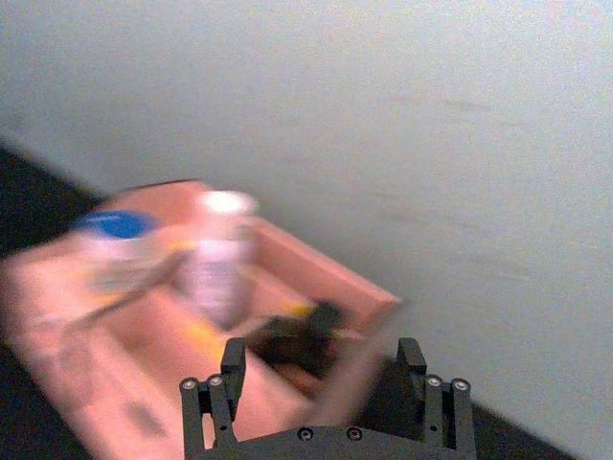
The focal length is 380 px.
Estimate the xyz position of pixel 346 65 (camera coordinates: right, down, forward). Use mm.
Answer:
(42, -164, 375)

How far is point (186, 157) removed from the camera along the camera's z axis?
0.525 m

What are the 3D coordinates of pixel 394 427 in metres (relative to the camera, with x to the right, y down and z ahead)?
(0.088, 0.193, 0.366)

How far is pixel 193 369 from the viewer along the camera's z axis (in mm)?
299

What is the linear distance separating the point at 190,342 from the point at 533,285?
0.313 meters

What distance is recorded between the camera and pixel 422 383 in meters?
0.137

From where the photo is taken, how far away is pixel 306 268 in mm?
351

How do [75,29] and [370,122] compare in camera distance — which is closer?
[370,122]

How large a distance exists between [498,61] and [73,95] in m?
0.620

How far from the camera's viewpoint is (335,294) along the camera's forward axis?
0.339 m

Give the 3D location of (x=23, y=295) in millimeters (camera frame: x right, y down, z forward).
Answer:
(-254, 59, 337)

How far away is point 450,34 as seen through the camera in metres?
0.322

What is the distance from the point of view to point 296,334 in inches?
9.83

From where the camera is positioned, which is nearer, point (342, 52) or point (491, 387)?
point (342, 52)

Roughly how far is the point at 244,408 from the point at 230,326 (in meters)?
0.074

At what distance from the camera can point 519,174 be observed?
1.085 ft

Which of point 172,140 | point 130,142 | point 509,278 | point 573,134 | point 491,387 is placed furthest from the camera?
point 130,142

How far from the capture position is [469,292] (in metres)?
0.386

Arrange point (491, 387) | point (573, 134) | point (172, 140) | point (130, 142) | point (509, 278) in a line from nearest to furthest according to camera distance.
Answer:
point (573, 134)
point (509, 278)
point (491, 387)
point (172, 140)
point (130, 142)

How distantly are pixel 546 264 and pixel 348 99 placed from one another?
0.246m

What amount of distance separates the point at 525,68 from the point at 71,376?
45.7 centimetres

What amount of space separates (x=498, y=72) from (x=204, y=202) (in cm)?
26.4

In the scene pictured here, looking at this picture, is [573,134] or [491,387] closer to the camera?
[573,134]
